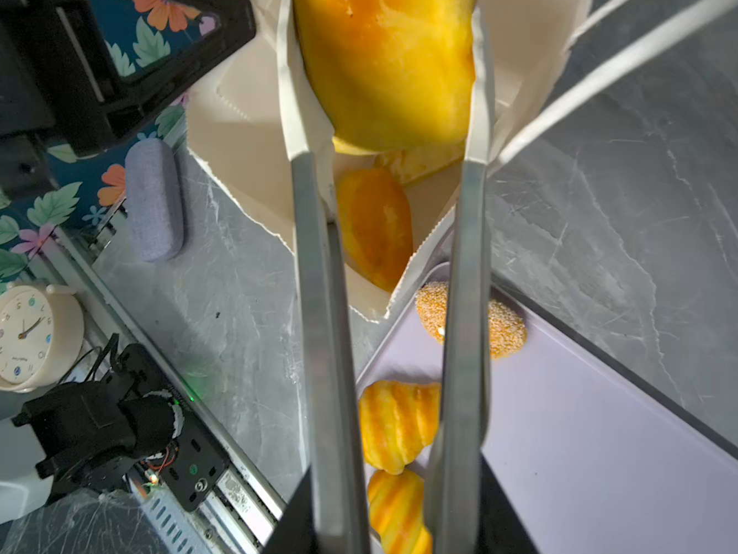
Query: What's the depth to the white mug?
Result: not in this picture
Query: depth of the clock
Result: 519 millimeters
